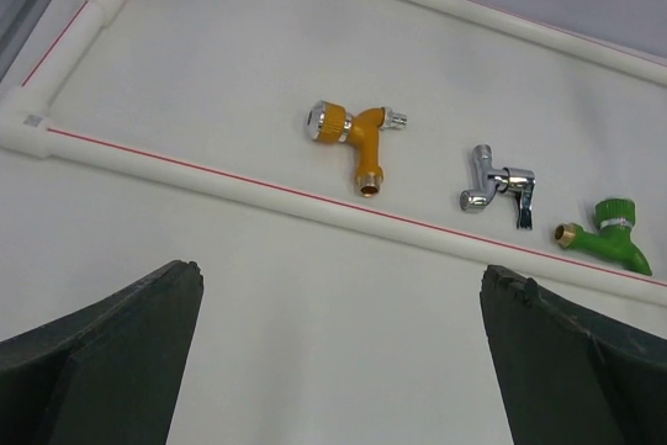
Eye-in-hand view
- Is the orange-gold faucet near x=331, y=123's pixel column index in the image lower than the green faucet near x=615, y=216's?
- yes
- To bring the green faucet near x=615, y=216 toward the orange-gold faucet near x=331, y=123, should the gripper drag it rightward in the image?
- no
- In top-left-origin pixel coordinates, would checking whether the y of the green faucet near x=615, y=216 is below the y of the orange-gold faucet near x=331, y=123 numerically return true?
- no
